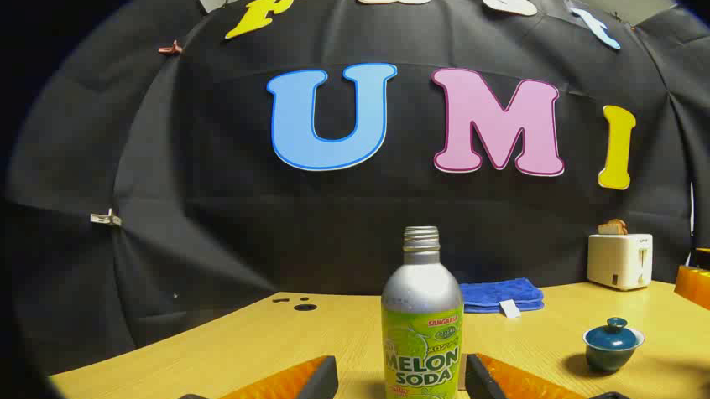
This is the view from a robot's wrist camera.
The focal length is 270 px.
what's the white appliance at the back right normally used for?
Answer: toasting bread
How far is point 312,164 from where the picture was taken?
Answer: roughly 587 mm
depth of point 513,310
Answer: roughly 408 mm
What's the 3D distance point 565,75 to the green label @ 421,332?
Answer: roughly 861 mm
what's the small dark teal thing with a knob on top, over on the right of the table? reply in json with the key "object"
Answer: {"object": "small lidded pot"}
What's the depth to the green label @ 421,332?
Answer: roughly 161 mm
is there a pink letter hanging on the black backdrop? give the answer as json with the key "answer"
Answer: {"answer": "yes"}
